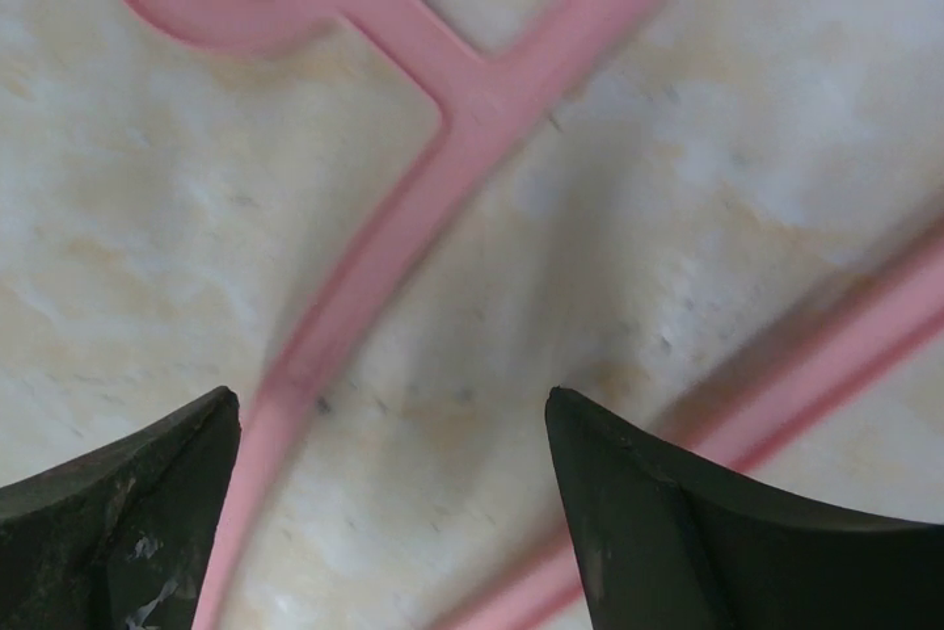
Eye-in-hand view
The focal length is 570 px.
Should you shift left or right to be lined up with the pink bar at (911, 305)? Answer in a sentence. In the photo, the pink bar at (911, 305) is found to the right of the gripper.
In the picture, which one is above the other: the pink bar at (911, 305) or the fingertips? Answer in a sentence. In the picture, the pink bar at (911, 305) is above the fingertips.
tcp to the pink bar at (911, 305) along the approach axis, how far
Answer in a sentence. The approach-axis offset between the TCP and the pink bar at (911, 305) is 0.7 cm.
